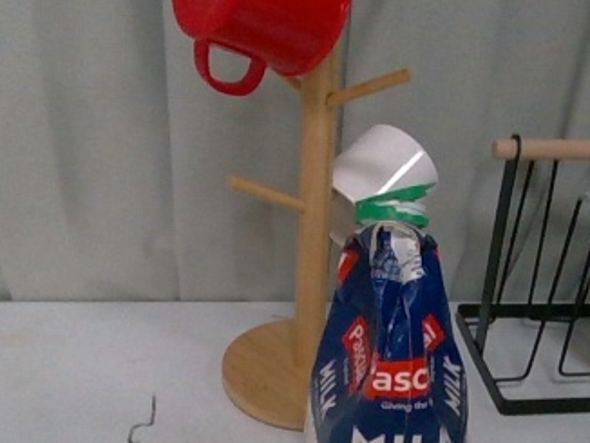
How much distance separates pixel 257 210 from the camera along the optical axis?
56.5 centimetres

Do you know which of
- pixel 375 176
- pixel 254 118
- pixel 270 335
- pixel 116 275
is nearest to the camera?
pixel 375 176

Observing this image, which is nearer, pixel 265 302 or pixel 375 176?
pixel 375 176

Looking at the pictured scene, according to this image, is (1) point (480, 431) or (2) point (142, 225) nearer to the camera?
(1) point (480, 431)

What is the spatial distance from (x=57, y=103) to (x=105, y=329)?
0.18 metres

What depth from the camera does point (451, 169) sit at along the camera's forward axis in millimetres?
562

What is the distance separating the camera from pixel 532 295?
589 millimetres

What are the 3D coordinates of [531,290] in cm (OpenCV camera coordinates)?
(19.2, 5.7, 59.0)

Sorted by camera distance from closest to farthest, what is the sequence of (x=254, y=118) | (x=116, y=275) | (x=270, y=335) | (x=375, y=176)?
(x=375, y=176) → (x=254, y=118) → (x=270, y=335) → (x=116, y=275)

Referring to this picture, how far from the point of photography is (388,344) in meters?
0.28

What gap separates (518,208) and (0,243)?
40.1 cm

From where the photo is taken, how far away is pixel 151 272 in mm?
601

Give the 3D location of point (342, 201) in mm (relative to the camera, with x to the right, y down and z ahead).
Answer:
(31, -12, 473)

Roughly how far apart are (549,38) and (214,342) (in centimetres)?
33.2

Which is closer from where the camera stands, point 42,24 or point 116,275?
point 42,24

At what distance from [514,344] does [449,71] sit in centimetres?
22.0

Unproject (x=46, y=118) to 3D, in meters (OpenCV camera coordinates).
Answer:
(-0.176, -0.072, 0.517)

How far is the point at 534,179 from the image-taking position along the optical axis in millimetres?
533

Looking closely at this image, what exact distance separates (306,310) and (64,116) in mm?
220

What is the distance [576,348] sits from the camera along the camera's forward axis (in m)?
0.57

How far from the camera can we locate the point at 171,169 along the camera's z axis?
548 mm

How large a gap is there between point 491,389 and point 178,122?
11.64 inches

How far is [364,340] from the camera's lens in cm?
29.4
